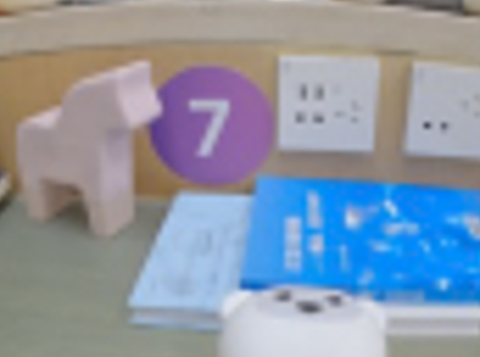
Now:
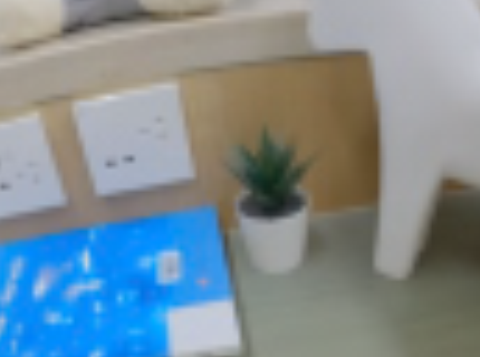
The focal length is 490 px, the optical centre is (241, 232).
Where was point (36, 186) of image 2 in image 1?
[350, 127]
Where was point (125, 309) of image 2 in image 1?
[451, 252]
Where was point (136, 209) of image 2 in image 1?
[428, 176]
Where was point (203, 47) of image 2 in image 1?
out of view
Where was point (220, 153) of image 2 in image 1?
out of view
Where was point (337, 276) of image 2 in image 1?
out of view
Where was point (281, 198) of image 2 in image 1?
out of view
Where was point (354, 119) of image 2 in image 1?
out of view
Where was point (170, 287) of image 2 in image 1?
out of view
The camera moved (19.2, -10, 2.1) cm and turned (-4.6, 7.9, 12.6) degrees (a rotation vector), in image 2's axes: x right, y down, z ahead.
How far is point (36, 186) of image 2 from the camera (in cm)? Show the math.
Match in image 1: (350, 127)
Lens distortion: too large to triangulate
Depth ≈ 40.0 cm
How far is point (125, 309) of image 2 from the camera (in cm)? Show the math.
Match in image 1: (451, 252)
Lens distortion: too large to triangulate
Depth ≈ 34.6 cm
